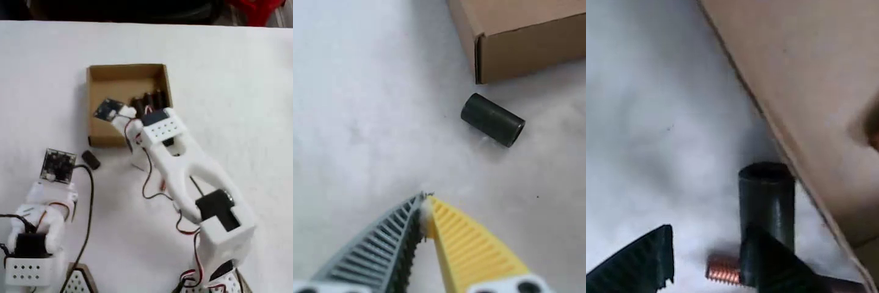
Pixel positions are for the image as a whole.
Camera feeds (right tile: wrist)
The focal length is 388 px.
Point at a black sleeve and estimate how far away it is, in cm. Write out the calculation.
Location: (766, 200)
Endpoints: (740, 206), (794, 206)
Size in the image = 794 − 740 = 54 px
Physical size ≈ 1.7 cm
Distance from the camera = focal length × physical size ÷ size in the image = 388 × 1.7 ÷ 54 = 12.2 cm
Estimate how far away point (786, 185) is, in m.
0.12
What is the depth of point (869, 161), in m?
0.13
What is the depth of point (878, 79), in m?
0.12
